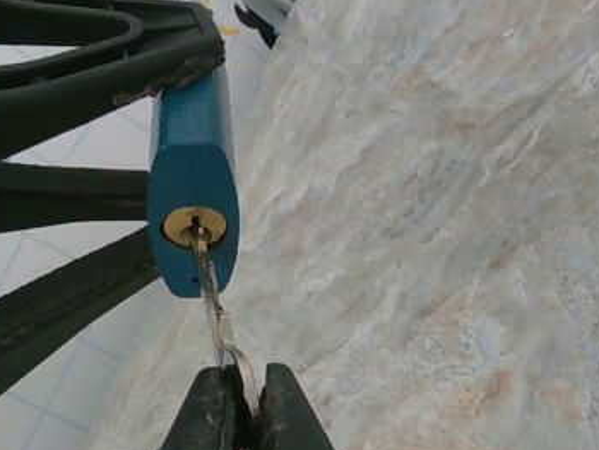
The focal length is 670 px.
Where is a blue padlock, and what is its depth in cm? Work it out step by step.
Pixel: (194, 185)
Opposite edges: (149, 182), (235, 182)
Size in the image = 235 - 149 = 86 px
Real size ≈ 1.3 cm
Distance from the camera = focal length * real size / size in the image = 670 * 1.3 / 86 = 10.1 cm
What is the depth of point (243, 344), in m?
0.45
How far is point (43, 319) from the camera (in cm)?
12.1
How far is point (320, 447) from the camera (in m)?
0.07
